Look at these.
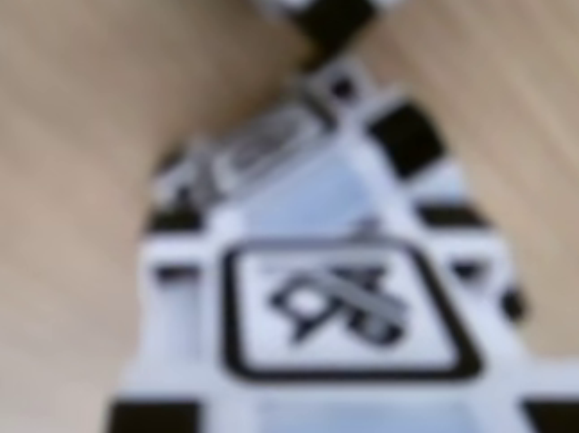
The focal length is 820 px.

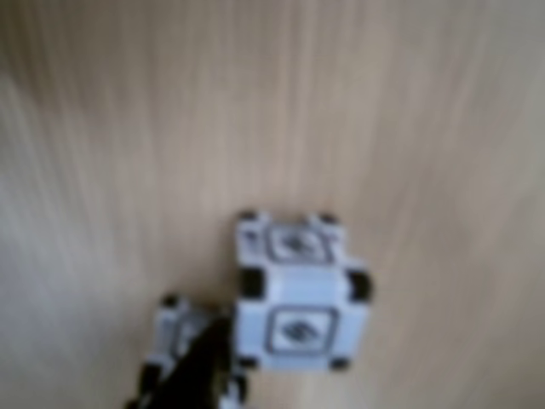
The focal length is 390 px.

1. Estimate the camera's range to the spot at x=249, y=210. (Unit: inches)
5.7 inches.
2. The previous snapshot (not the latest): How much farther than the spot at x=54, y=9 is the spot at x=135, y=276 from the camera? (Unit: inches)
1.5 inches.
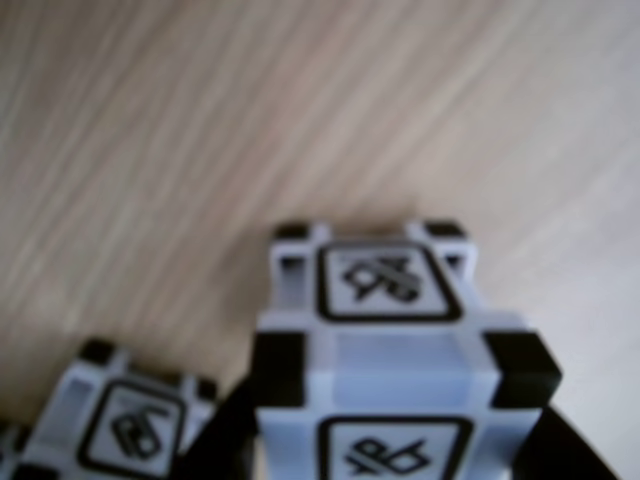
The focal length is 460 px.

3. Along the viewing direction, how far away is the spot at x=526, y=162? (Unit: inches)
5.0 inches.
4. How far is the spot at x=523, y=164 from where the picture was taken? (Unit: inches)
5.0 inches.
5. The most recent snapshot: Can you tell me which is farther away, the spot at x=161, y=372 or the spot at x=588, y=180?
The spot at x=161, y=372.
